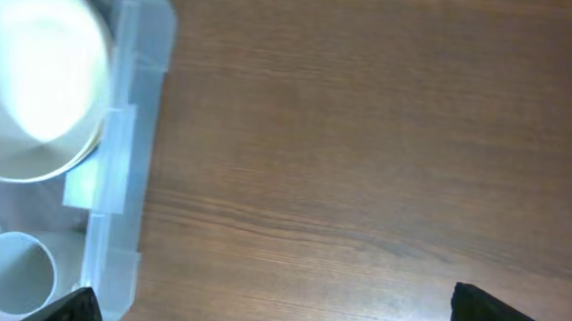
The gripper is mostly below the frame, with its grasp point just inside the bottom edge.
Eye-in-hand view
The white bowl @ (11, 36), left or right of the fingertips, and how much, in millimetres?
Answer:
272 millimetres left.
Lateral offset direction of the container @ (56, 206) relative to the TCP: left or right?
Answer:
Left.
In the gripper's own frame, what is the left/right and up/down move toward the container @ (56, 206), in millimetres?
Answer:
245 millimetres left, then 133 millimetres down.
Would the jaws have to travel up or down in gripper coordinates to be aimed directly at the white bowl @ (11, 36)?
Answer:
Up.
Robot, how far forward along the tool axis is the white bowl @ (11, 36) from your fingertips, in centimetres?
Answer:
33.0 centimetres.
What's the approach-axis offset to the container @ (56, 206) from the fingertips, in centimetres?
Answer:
28.8 centimetres.
